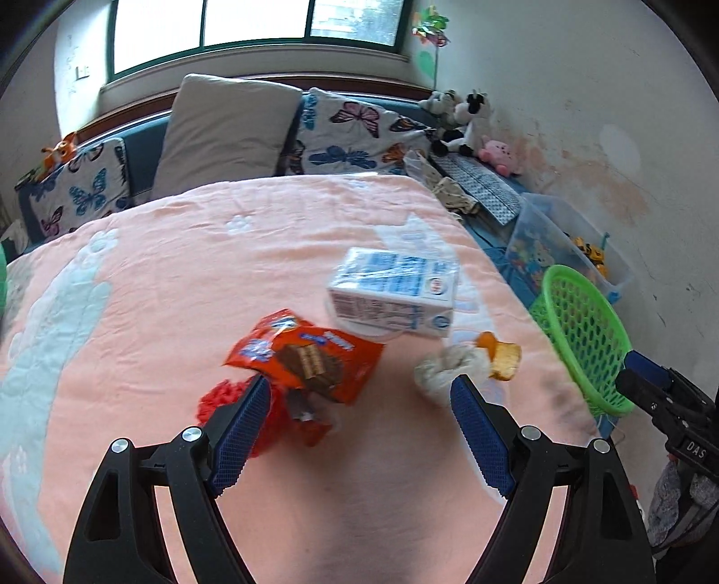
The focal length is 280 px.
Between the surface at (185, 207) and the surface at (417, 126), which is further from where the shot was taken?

surface at (417, 126)

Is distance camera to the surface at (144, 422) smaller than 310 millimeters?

Yes.

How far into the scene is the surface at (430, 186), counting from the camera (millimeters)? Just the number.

1010

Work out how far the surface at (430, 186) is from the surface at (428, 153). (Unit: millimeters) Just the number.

249

